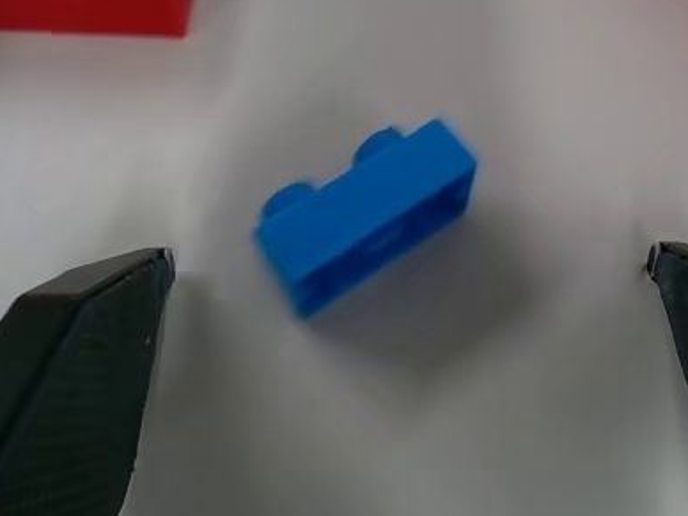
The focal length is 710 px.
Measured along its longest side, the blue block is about 0.03 m.
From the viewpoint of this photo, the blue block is 0.09 m away.
